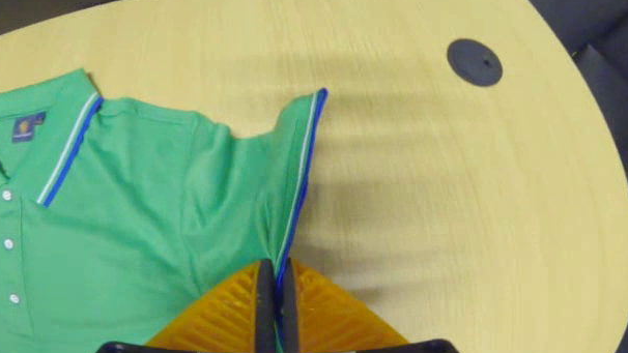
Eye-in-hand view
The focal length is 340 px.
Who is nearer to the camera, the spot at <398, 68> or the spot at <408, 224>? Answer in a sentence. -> Pretty sure it's the spot at <408, 224>.
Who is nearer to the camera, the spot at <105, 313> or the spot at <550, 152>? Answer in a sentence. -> Pretty sure it's the spot at <105, 313>.
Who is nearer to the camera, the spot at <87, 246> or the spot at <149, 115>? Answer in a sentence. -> Pretty sure it's the spot at <87, 246>.
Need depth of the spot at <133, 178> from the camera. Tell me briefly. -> Estimated at 202 mm.
